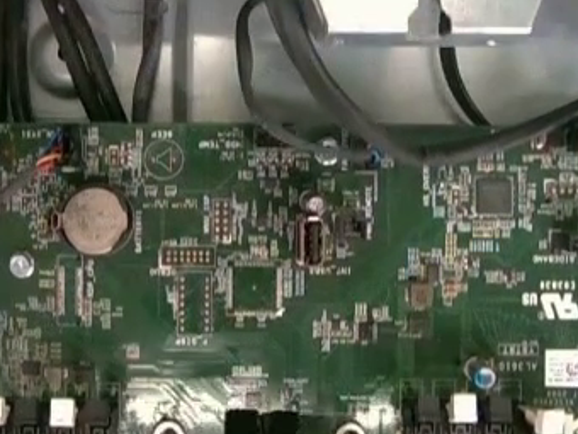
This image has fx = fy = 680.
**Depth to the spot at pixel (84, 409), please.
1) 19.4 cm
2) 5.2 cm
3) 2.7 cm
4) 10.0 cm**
1

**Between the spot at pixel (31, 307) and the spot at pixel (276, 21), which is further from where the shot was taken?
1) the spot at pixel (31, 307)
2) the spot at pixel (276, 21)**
1

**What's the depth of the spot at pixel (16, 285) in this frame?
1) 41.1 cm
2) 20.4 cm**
2

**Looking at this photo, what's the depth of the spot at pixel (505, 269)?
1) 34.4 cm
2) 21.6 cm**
2

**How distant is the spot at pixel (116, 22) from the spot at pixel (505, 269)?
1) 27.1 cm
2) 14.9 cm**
2

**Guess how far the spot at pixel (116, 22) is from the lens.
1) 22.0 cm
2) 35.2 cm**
1

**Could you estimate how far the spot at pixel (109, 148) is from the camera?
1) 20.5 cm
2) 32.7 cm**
1

